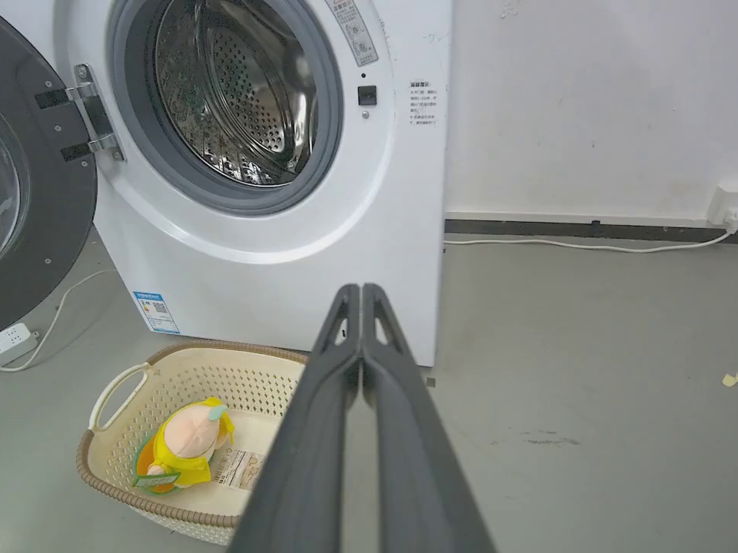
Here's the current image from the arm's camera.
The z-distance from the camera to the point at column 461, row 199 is 41.8 inches.
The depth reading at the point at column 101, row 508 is 20.9 inches.
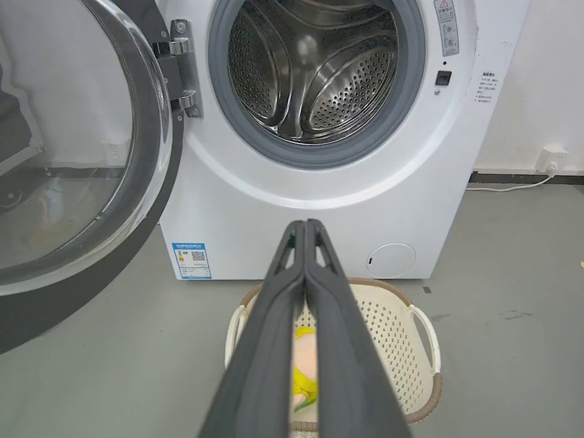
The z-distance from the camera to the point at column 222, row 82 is 18.6 inches.
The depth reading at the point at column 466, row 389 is 20.7 inches.
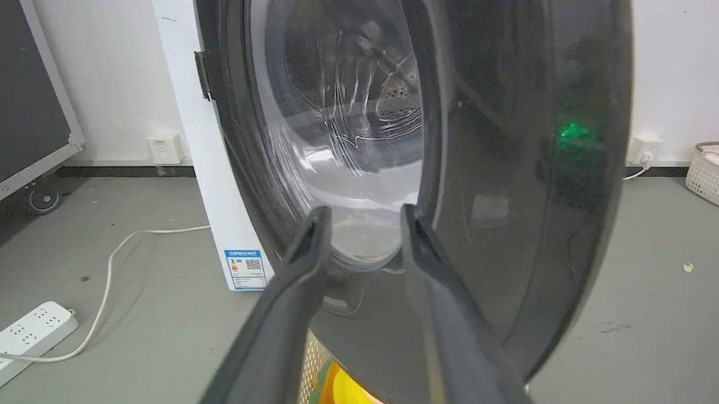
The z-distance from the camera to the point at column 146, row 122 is 42.8 inches.
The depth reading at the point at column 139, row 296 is 28.9 inches.
